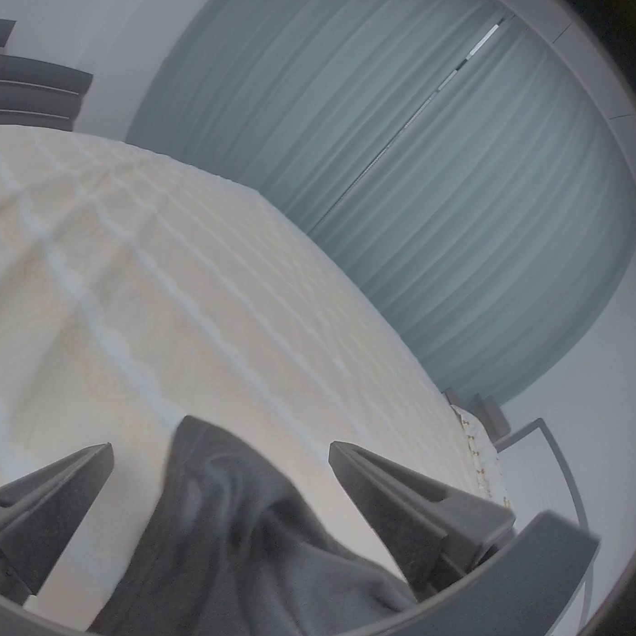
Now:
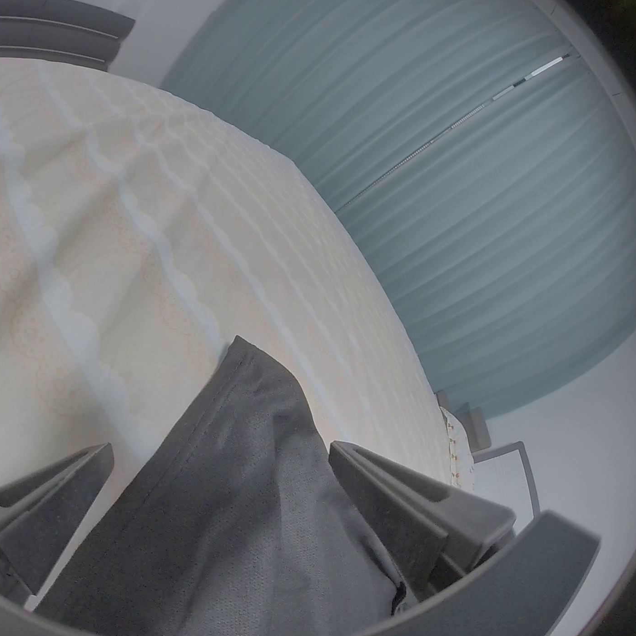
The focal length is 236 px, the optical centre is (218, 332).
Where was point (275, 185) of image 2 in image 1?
[237, 216]
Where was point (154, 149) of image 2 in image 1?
[94, 200]
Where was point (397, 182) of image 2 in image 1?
[364, 191]
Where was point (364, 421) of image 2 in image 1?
hidden
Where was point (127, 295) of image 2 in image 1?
[44, 365]
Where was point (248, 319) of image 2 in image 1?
[200, 368]
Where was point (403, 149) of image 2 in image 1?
[364, 158]
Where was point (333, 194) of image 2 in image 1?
[304, 215]
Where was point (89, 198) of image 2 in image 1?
[12, 264]
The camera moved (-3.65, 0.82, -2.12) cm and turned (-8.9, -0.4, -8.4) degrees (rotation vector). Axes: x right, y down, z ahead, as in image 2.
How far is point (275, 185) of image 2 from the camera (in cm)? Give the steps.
Match in image 1: (237, 216)
Lens distortion: too large to triangulate
Estimated depth ≈ 44.1 cm
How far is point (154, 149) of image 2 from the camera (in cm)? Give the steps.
Match in image 1: (94, 200)
Lens distortion: too large to triangulate
Estimated depth ≈ 20.6 cm
